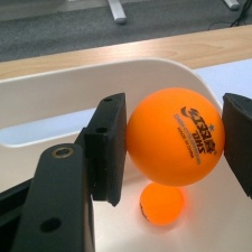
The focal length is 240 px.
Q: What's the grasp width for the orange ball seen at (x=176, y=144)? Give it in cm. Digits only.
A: 4.4
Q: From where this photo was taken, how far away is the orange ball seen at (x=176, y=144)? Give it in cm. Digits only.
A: 9.8
